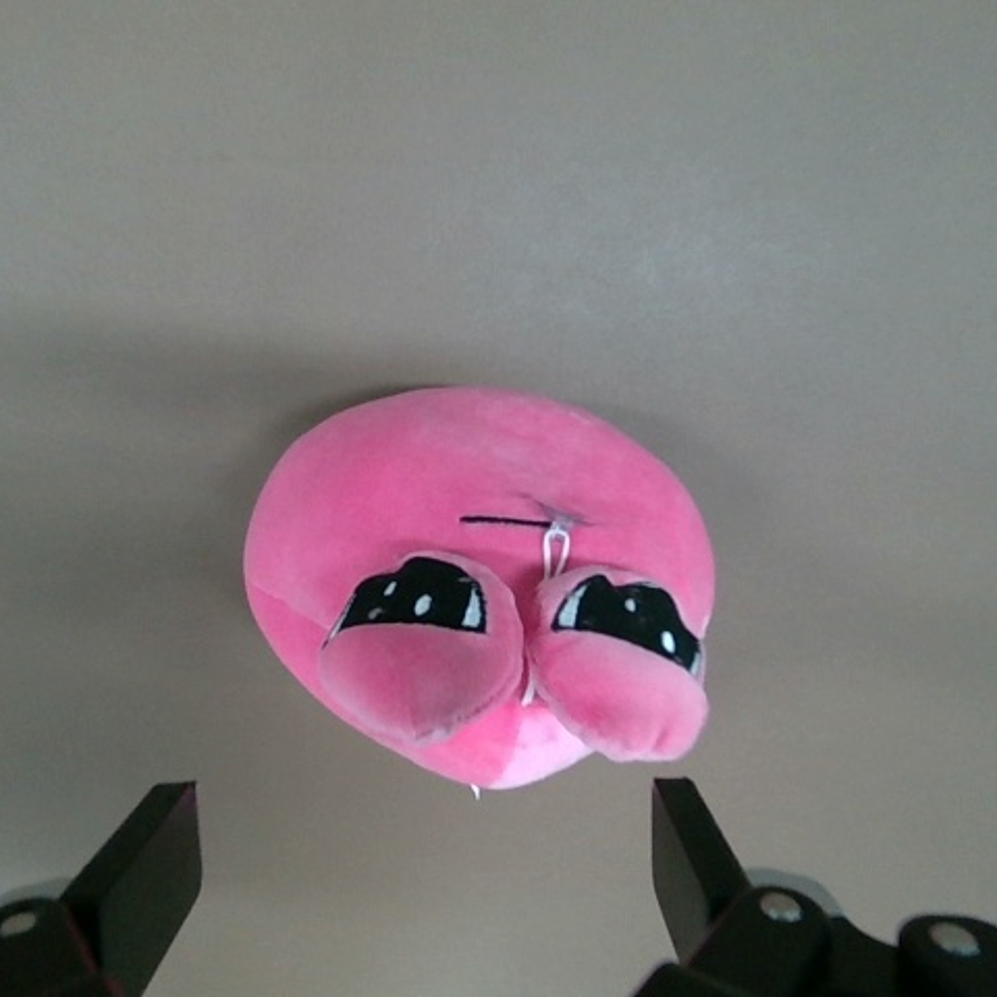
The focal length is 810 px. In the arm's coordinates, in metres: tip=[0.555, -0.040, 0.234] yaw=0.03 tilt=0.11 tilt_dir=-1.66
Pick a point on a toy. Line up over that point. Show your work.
Toy: at (480, 570)
Where the gripper would land: (437, 694)
Gap right in the picture: about 0.012 m
Gap up in the picture: about 0.021 m
Picture right, in the arm's axes = (cos(yaw), sin(yaw)) = (cos(0.03), sin(0.03)) = (1.000, 0.030)
Picture up, in the arm's axes = (-sin(yaw), cos(yaw)) = (-0.030, 1.000)
Move = gap right * picture right + gap up * picture up = 0.012 * (1.000, 0.030) + 0.021 * (-0.030, 1.000) = (0.011, 0.021) m
Target = tip + move = (0.555, -0.040) + (0.011, 0.021) = (0.566, -0.019) m
Length of the move = sqrt(0.011^2 + 0.021^2) = 0.024 m
Lined up before moving (within 0.02 m)? 0.024 >= 0.02, so no
